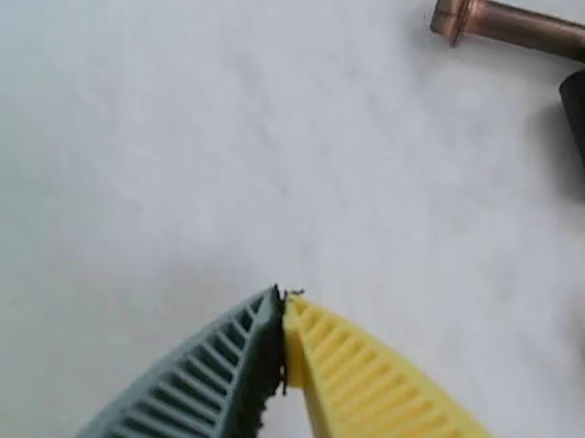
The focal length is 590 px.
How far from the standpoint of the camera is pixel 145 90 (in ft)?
0.572

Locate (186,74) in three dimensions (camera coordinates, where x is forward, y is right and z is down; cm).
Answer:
(17.3, -3.1, -4.2)

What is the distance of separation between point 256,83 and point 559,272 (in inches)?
3.71

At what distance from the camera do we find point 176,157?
0.167 metres

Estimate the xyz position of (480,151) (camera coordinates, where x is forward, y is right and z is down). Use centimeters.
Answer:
(15.2, 4.9, -1.8)

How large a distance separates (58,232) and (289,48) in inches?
3.25

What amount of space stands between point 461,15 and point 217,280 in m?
0.093

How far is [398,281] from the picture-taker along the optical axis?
5.82 inches

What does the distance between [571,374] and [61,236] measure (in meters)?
0.135

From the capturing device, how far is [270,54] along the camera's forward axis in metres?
0.170

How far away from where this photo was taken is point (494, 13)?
5.93 inches

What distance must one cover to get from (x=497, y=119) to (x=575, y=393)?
0.069 m

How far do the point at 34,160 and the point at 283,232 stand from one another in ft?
0.252

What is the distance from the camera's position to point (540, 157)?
0.149 metres

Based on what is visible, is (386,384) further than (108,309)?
No

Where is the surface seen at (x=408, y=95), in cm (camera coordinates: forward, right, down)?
(15.9, 3.2, -3.4)

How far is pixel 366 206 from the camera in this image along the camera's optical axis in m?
0.154

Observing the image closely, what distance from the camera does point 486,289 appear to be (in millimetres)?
143

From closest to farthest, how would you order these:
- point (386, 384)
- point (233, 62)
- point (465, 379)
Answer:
point (386, 384), point (465, 379), point (233, 62)

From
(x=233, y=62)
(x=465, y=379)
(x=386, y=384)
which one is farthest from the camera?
(x=233, y=62)

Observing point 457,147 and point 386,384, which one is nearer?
point 386,384

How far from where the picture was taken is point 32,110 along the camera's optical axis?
18.0cm

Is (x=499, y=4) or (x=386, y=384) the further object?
(x=499, y=4)
